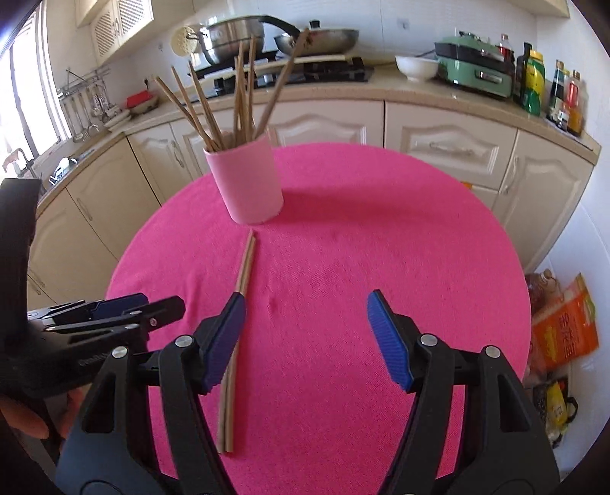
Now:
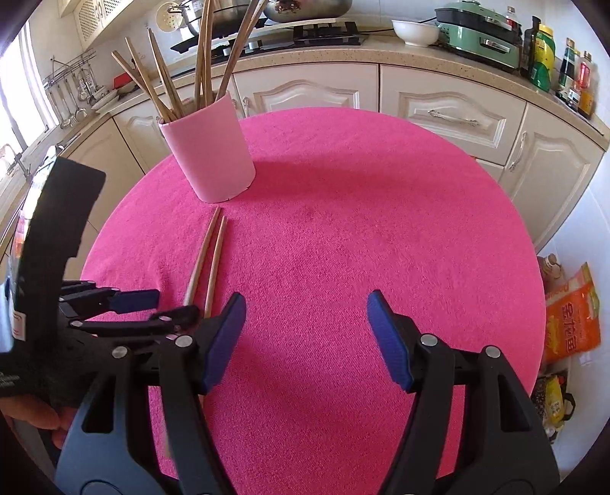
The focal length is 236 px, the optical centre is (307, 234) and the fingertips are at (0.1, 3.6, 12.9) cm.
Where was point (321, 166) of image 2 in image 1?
[340, 196]
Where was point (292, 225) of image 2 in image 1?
[320, 244]
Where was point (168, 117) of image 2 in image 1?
[211, 146]
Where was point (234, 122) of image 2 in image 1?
[271, 156]
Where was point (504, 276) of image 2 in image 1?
[498, 286]
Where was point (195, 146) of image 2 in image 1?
[238, 175]
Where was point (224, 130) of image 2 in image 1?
[263, 163]
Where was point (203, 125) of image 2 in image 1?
[244, 158]
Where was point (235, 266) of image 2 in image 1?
[274, 277]
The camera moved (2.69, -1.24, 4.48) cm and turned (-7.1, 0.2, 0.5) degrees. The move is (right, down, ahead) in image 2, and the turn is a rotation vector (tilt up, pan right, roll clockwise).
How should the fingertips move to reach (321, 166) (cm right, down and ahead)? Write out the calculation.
Match in image 1: (340, 196)
Lens distortion: small
Corrected for the turn = (340, 196) rotated by (7.1, -0.2, -0.5) degrees = (340, 165)
Shift in x = 340 - 321 = 19 px
Pixels from centre = 340 - 307 = 33 px
Depth = (focal length * move right - pixels from centre * move ahead) / shift = (236 * 2.69 - 33 * 4.48) / 19 = (634.84 - 147.84) / 19 = 487 / 19 = 25.6 cm
Right of the camera ≈ 1.6 cm
Down from the camera ≈ -7.6 cm
From the fingertips = (right, down, depth) - fingertips = (1.6, -7.6, 25.6) - (0.1, 3.6, 12.9) = (1.5, -11.2, 12.7) cm
Would closing now pinch that exact spot? no
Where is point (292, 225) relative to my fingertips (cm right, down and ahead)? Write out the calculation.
Match in image 1: (320, 244)
Lens distortion: small
Corrected for the turn = (320, 244) rotated by (7.1, -0.2, -0.5) degrees = (319, 215)
Shift in x = 319 - 292 = 27 px
Pixels from centre = 319 - 307 = 12 px
Depth = (focal length * move right - pixels from centre * move ahead) / shift = (236 * 2.69 - 12 * 4.48) / 27 = (634.84 - 53.76) / 27 = 581.08 / 27 = 21.5 cm
Right of the camera = (x - centre x) * depth / focal length = (292 - 307) * 21.5 / 236 = -1.4 cm
Down from the camera = (y - centre y) * depth / focal length = (225 - 234) * 21.5 / 236 = -0.8 cm
From the fingertips = (right, down, depth) - fingertips = (-1.4, -0.8, 21.5) - (0.1, 3.6, 12.9) = (-1.5, -4.4, 8.6) cm
Would closing now pinch that exact spot? no
